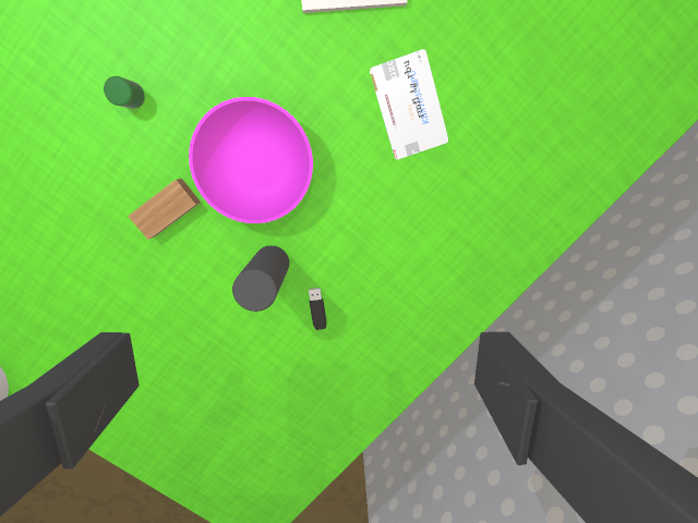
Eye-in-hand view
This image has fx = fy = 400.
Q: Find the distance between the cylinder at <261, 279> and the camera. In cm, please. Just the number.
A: 31.9
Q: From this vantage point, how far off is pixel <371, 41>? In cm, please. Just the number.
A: 35.7
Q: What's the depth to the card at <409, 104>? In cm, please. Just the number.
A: 37.1
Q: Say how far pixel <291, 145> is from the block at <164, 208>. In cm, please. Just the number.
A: 13.6
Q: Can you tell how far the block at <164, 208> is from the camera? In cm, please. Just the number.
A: 37.6
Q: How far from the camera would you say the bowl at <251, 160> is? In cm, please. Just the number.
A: 37.7
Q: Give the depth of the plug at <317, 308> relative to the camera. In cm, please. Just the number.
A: 41.5
